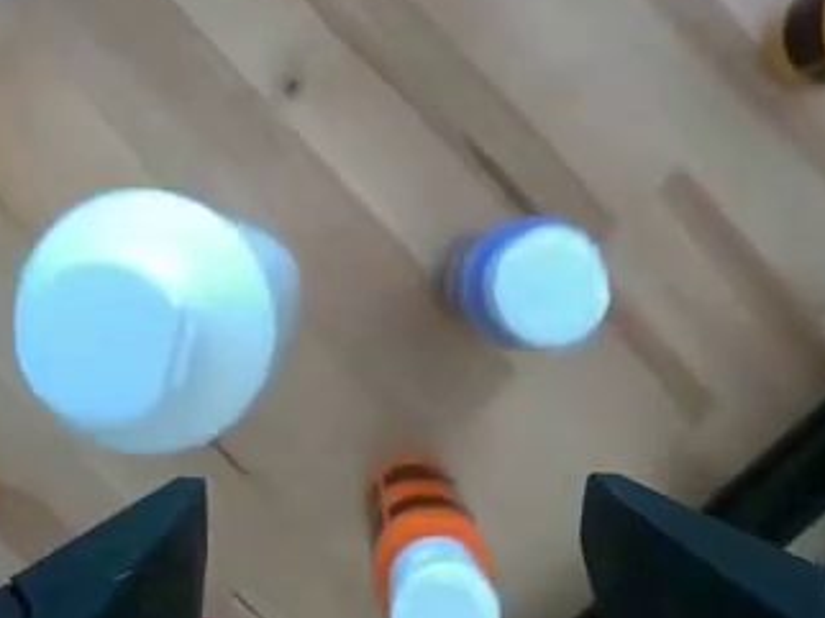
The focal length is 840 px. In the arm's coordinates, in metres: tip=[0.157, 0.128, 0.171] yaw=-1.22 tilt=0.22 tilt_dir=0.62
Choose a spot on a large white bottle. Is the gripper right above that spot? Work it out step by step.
Large white bottle: pixel (149, 319)
Spot straight below the gripper: (398, 348)
Error right in the picture: about -0.040 m
Error up in the picture: about 0.023 m
Picture right, in the arm's axes = (cos(yaw), sin(yaw)) = (cos(-1.22), sin(-1.22)) = (0.344, -0.939)
Picture up, in the arm's axes = (-sin(yaw), cos(yaw)) = (0.939, 0.344)
Move = error right * picture right + error up * picture up = -0.040 * (0.344, -0.939) + 0.023 * (0.939, 0.344) = (0.008, 0.045) m
Target = tip + move = (0.157, 0.128) + (0.008, 0.045) = (0.165, 0.173) m
Distance to move = sqrt(0.008^2 + 0.045^2) = 0.046 m
Lined up (within 0.02 m)? 0.046 >= 0.02, so no
